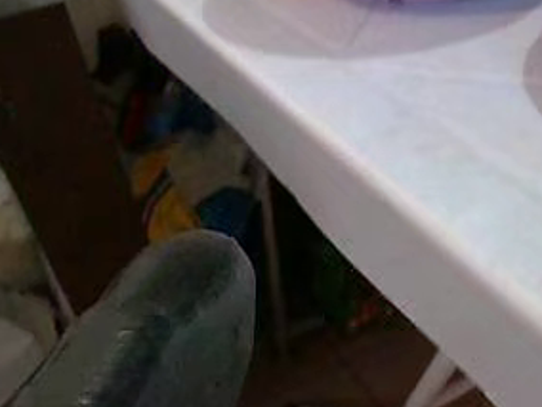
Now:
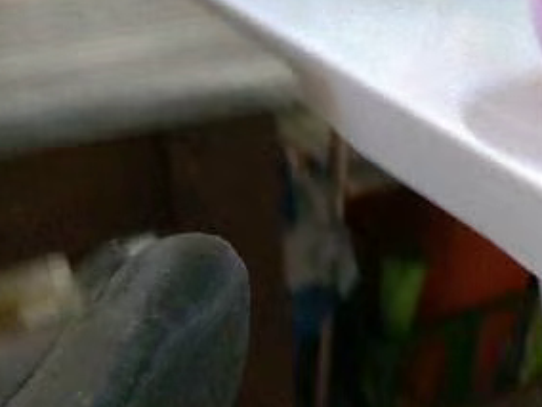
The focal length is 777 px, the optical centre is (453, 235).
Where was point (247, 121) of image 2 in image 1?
[27, 27]
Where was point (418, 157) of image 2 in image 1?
[176, 47]
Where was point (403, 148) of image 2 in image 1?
[166, 39]
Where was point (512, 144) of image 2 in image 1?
[248, 23]
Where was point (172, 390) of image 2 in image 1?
on the gripper
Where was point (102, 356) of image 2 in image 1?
on the gripper
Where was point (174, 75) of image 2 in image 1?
out of view
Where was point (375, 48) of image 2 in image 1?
out of view
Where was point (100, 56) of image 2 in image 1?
out of view
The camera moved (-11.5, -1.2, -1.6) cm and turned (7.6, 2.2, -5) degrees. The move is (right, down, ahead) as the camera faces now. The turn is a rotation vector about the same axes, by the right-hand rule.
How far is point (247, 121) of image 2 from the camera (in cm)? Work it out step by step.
Same point in image 1: (27, 27)
Lens distortion: small
Corrected for the turn = (27, 27) rotated by (-7.6, -2.2, 5) degrees = (16, 94)
Parallax in x = 16 - 247 = -231 px
Pixels from centre = 16 - 453 = -437 px
Depth = (focal length · move right - pixels from centre · move ahead) / parallax = (777 · (-11.5) - (-437) · (-1.6)) / (-231) = (-8935.5 - 699.2) / (-231) = -9634.7 / (-231) = 41.7 cm
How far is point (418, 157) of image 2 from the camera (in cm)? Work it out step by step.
Same point in image 1: (176, 47)
Lens distortion: small
Corrected for the turn = (176, 47) rotated by (-7.6, -2.2, 5) degrees = (162, 127)
Parallax in x = 162 - 418 = -256 px
Pixels from centre = 162 - 453 = -291 px
Depth = (focal length · move right - pixels from centre · move ahead) / parallax = (777 · (-11.5) - (-291) · (-1.6)) / (-256) = (-8935.5 - 465.6) / (-256) = -9401.1 / (-256) = 36.7 cm
